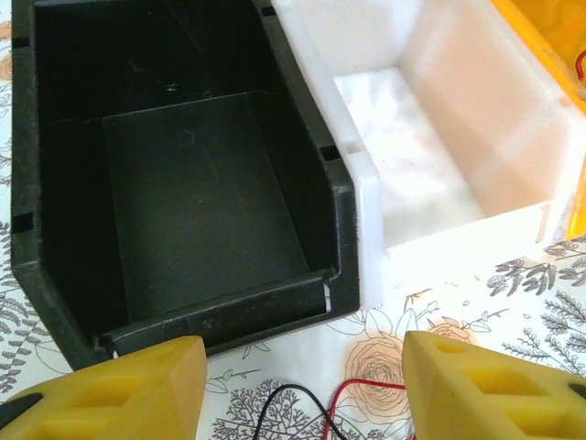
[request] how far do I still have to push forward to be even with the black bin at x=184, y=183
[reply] 0.136 meters
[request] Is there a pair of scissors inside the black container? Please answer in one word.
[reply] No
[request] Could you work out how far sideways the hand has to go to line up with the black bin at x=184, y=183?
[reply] 0.070 meters to the left
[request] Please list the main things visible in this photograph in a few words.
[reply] Black, white and yellow-orange bins, red and black wires, yellow gripper fingers, floral-patterned surface
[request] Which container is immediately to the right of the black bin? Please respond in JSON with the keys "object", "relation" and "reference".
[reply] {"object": "white bin", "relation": "immediately to the right of", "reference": "black bin"}
